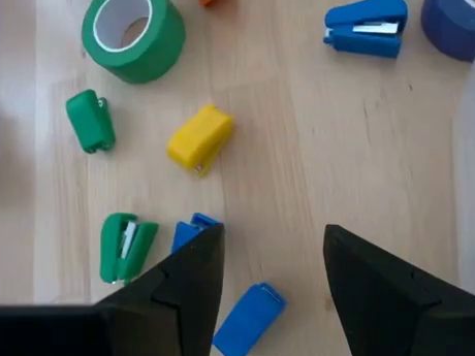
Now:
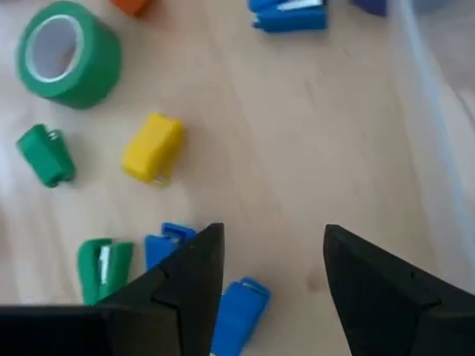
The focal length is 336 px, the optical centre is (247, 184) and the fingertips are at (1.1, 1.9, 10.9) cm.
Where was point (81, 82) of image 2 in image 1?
[140, 58]
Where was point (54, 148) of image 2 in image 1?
[100, 115]
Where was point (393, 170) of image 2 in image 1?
[435, 205]
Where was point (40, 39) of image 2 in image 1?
[110, 7]
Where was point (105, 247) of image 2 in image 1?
[132, 223]
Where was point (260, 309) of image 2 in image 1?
[274, 316]
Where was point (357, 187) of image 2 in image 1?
[395, 213]
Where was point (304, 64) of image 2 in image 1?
[365, 87]
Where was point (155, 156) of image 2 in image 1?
[201, 146]
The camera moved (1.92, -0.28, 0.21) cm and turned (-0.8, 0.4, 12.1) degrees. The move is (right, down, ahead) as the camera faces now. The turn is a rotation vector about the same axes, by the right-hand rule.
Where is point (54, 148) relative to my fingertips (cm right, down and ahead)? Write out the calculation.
In image 1: (100, 115)
Lens distortion: small
With the camera's turn undone = (100, 115) rotated by (0.8, -0.4, -12.1) degrees = (85, 143)
Disparity in x = 85 − 54 = 31 px
Pixels from centre = 85 − 247 = -162 px
Depth = (focal length × move right − pixels from centre × move ahead) / disparity = (336 × 1.92 − (-162) × 0.21) / 31 = (645.12 − (-34.02)) / 31 = 679.14 / 31 = 21.9 cm
Right of the camera = (x − centre x) × depth / focal length = (54 − 247) × 21.9 / 336 = -12.6 cm
Down from the camera = (y − centre y) × depth / focal length = (148 − 184) × 21.9 / 336 = -2.3 cm
Offset = (right, down, depth) − fingertips = (-12.6, -2.3, 21.9) − (1.1, 1.9, 10.9) = (-13.7, -4.2, 11.0) cm
Is that point where the fingertips would close? no
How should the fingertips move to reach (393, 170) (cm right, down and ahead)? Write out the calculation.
In image 1: (435, 205)
Lens distortion: small
With the camera's turn undone = (435, 205) rotated by (0.8, -0.4, -12.1) degrees = (432, 161)
Disparity in x = 432 − 393 = 39 px
Pixels from centre = 432 − 247 = 185 px
Depth = (focal length × move right − pixels from centre × move ahead) / disparity = (336 × 1.92 − 185 × 0.21) / 39 = (645.12 − 38.85) / 39 = 606.27 / 39 = 15.5 cm
Right of the camera = (x − centre x) × depth / focal length = (393 − 247) × 15.5 / 336 = 6.7 cm
Down from the camera = (y − centre y) × depth / focal length = (170 − 184) × 15.5 / 336 = -0.6 cm
Offset = (right, down, depth) − fingertips = (6.7, -0.6, 15.5) − (1.1, 1.9, 10.9) = (5.6, -2.5, 4.6) cm
Is that point where the fingertips would close? no
